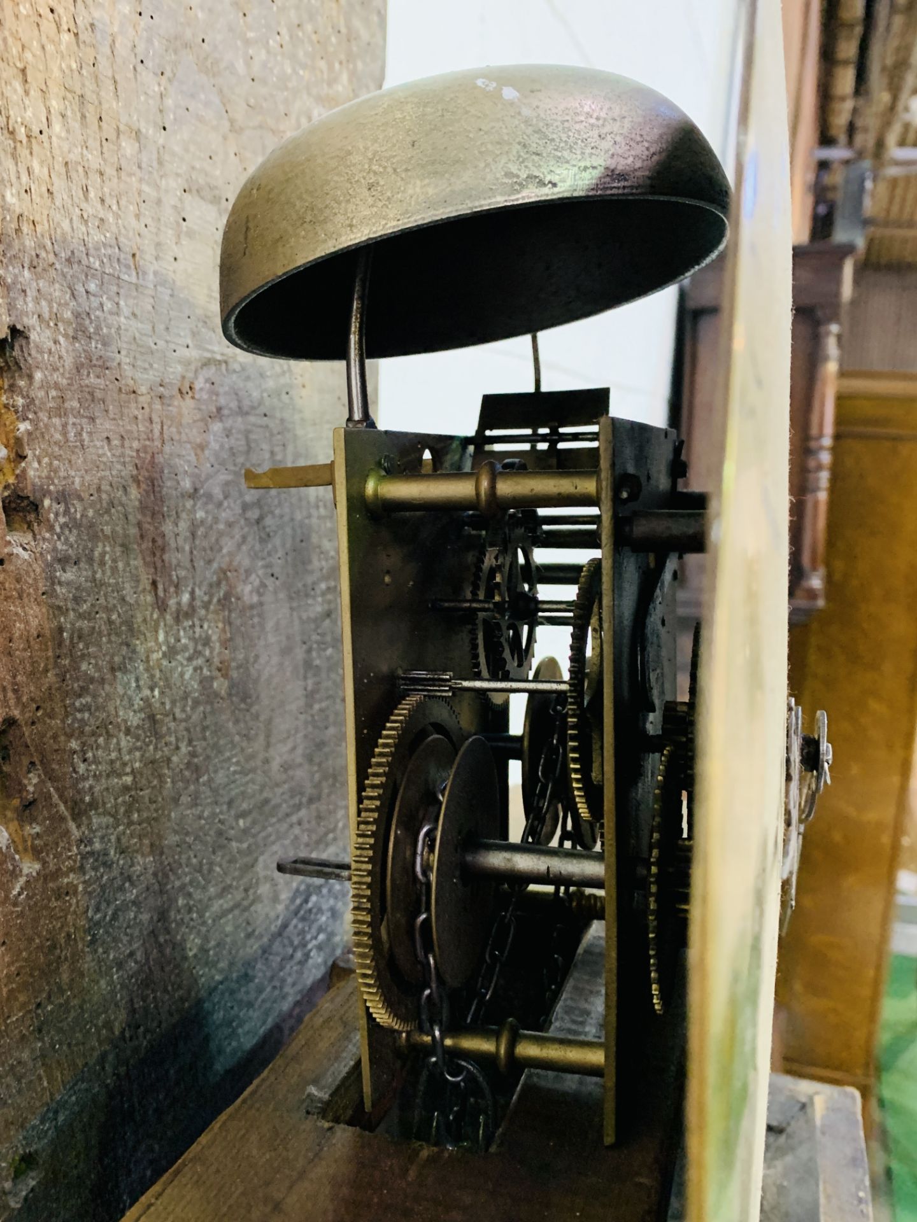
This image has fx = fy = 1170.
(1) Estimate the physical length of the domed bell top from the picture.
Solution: 11.3cm
